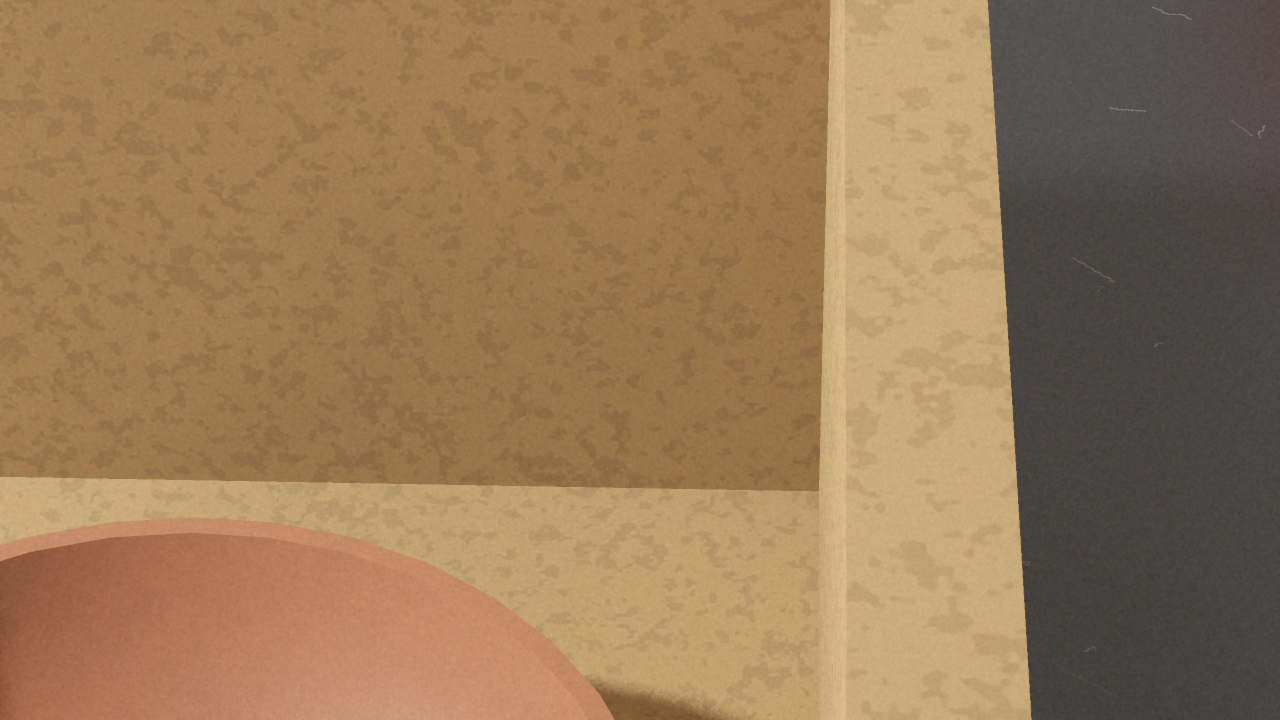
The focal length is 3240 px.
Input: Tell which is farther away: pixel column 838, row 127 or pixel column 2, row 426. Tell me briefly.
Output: Pixel column 2, row 426, by depth.
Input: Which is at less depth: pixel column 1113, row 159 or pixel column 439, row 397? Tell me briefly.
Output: Pixel column 439, row 397, by the look of it.
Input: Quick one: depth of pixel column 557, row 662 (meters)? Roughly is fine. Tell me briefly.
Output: Looks like 0.42 meters.
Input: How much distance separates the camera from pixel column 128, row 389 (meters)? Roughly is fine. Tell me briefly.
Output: 0.49 meters, roughly.
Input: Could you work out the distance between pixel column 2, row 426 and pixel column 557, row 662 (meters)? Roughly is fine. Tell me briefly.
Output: Estimated: 0.12 meters.
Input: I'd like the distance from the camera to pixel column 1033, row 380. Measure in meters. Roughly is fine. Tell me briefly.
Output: Roughly 0.52 meters from the viewpoint.
